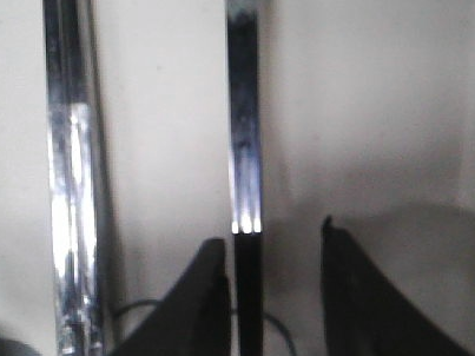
How far ahead of the fingertips, in the direction they point, is the slim silver utensil seen at (79, 213)? No need to be exact. Answer: 2 cm
In this wrist-cam shot, is the slim silver utensil seen at (79, 213) on the left or the right side of the fingers? Answer: left
